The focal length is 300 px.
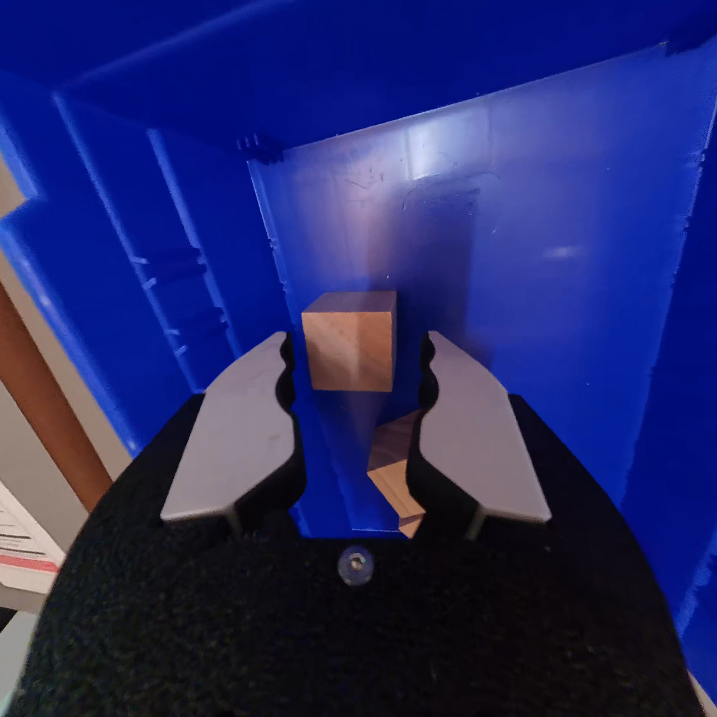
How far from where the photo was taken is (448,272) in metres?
0.148

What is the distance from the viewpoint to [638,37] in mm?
97

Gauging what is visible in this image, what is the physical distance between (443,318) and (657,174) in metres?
0.098

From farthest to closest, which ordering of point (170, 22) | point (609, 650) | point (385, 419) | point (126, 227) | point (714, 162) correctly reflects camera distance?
point (385, 419)
point (714, 162)
point (126, 227)
point (170, 22)
point (609, 650)

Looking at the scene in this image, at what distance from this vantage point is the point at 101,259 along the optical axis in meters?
0.083

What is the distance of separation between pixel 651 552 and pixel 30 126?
1.011ft

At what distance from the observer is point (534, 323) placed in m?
0.152

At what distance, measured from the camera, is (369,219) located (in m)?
0.143

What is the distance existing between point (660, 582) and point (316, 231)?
26.4 centimetres

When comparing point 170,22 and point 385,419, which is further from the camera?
point 385,419

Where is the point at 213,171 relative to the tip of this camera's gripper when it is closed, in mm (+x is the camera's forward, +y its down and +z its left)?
(-23, -64, 58)

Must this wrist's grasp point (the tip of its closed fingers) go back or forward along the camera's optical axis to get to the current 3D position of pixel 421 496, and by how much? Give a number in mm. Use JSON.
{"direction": "back", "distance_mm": 66}

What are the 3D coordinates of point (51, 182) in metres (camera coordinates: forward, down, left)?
(0.073, -0.043, 0.075)

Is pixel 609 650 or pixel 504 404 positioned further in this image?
pixel 504 404

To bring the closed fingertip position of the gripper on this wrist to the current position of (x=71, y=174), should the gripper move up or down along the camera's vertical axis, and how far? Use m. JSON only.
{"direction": "up", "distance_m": 0.036}

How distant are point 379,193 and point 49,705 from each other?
0.536 feet

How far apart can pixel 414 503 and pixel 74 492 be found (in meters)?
0.295

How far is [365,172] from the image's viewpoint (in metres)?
0.135

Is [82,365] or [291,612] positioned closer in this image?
[291,612]

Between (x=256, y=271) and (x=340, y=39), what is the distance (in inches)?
3.57

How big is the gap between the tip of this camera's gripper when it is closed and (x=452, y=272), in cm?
5.6

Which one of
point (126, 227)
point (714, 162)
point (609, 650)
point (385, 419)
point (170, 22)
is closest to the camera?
point (609, 650)

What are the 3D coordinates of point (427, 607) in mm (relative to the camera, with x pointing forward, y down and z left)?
(44, 37, -10)

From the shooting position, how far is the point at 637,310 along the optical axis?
14.1cm

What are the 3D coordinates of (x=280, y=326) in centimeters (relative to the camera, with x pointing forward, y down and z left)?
(16.2, -1.7, 4.2)

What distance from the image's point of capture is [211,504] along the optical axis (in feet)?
0.200

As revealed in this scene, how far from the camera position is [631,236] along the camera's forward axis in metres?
0.129
